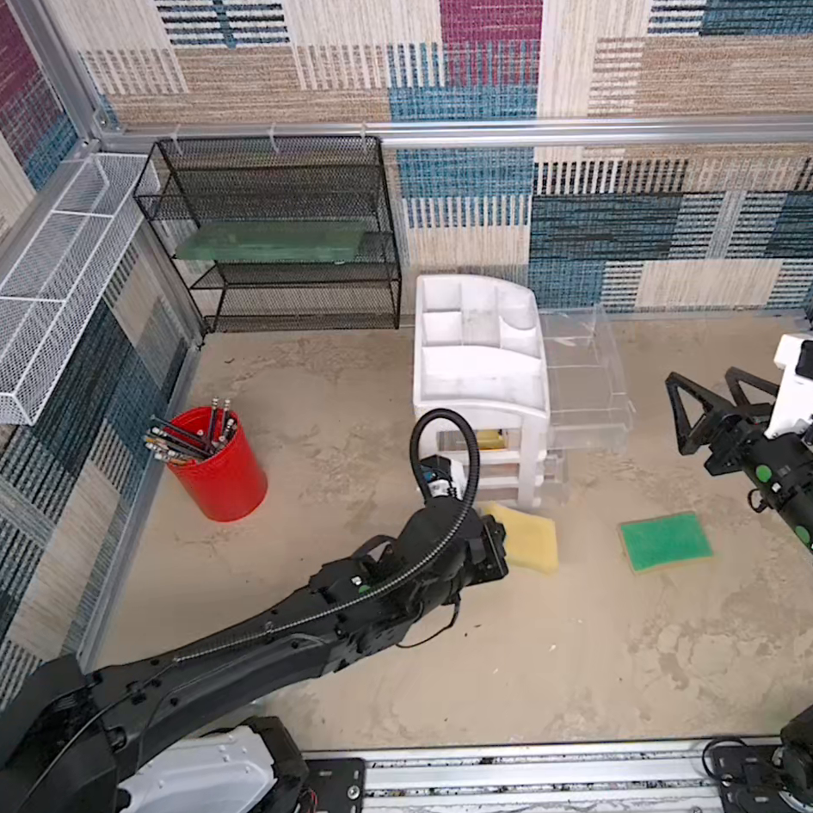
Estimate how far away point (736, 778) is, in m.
0.751
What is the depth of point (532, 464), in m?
0.884
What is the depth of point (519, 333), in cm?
92.6
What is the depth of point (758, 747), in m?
0.772
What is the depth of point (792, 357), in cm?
56.0
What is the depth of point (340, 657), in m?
0.545
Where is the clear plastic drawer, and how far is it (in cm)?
(590, 408), 94.0 cm
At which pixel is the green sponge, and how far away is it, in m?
(659, 541), 0.930 m
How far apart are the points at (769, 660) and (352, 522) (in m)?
0.603
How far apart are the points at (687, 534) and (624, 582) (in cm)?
11.8
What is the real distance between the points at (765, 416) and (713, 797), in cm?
47.7
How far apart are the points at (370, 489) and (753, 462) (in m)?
0.603
